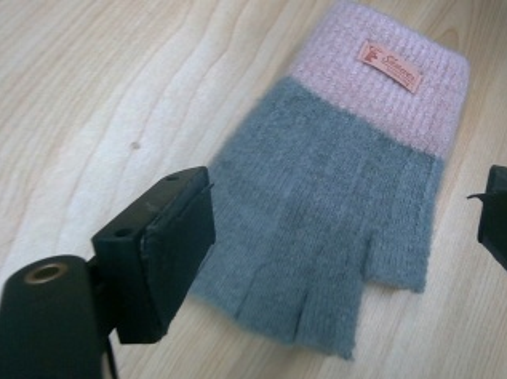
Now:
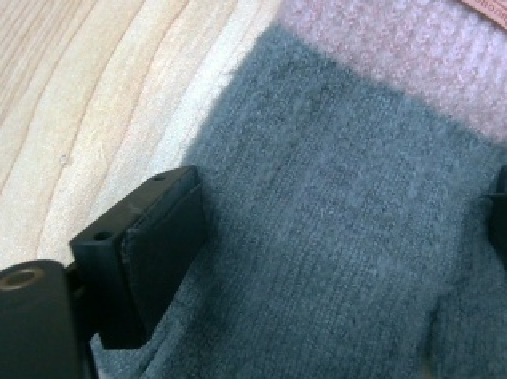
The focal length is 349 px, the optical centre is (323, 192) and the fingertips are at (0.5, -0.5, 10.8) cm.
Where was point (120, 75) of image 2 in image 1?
[176, 94]
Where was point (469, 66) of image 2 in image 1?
[388, 104]
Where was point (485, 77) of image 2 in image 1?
[396, 110]
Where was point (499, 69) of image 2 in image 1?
[404, 107]
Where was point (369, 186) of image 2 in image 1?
[337, 163]
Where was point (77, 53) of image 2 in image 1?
[146, 78]
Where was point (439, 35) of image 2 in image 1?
[373, 88]
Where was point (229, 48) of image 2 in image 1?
[249, 84]
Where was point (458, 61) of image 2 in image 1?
[383, 101]
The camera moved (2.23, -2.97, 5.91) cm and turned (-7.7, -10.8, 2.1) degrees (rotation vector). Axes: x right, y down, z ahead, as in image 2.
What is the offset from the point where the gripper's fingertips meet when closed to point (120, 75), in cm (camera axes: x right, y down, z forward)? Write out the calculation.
Match in image 1: (176, 94)
Lens distortion: small
Corrected for the turn = (176, 94) rotated by (7.7, 10.8, -2.1) degrees = (240, 53)
Shift in x = 240 − 120 = 120 px
Pixels from centre = 240 − 323 = -83 px
Depth = (focal length × move right − pixels from centre × move ahead) ÷ shift = (349 × 2.23 − (-83) × 5.91) ÷ 120 = (778.27 − (-490.53)) ÷ 120 = 1268.8 ÷ 120 = 10.6 cm
Right of the camera = (x − centre x) × depth ÷ focal length = (120 − 323) × 10.6 ÷ 349 = -6.2 cm
Down from the camera = (y − centre y) × depth ÷ focal length = (75 − 192) × 10.6 ÷ 349 = -3.6 cm
Offset = (right, down, depth) − fingertips = (-6.2, -3.6, 10.6) − (0.5, -0.5, 10.8) = (-6.7, -3.1, -0.2) cm
Would the fingertips close on that exact spot? no
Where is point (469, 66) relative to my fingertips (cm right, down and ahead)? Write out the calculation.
Match in image 1: (388, 104)
Lens distortion: small, but the shift is too small to rely on once the turn is undone
Estimated depth ≈ 10.6 cm
Right of the camera = (x − centre x) × depth ÷ focal length = (469 − 323) × 10.6 ÷ 349 = 4.4 cm
Down from the camera = (y − centre y) × depth ÷ focal length = (66 − 192) × 10.6 ÷ 349 = -3.8 cm
Offset = (right, down, depth) − fingertips = (4.4, -3.8, 10.6) − (0.5, -0.5, 10.8) = (3.9, -3.3, -0.2) cm
Would the fingertips close on that exact spot? no
